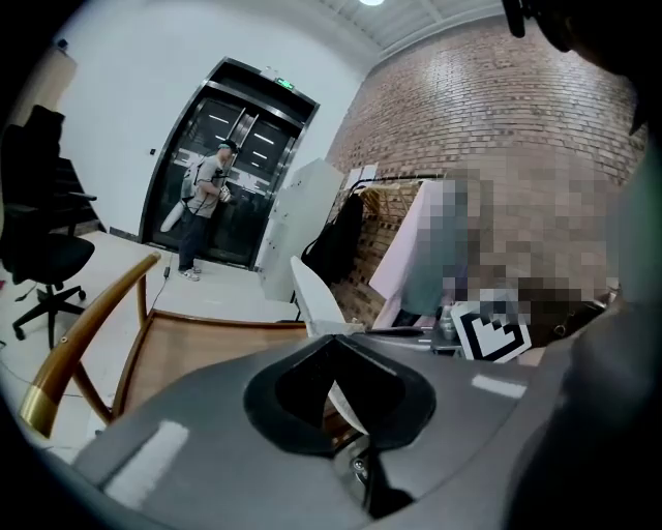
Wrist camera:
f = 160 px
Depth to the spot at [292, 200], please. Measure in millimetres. 1888 millimetres
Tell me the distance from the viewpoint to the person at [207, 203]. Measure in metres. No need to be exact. 1.38 metres
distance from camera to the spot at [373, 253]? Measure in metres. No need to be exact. 1.26 metres
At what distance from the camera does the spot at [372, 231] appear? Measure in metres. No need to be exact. 1.32 metres
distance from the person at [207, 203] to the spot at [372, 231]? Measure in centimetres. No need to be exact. 176 centimetres
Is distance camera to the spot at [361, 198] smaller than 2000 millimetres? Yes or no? yes
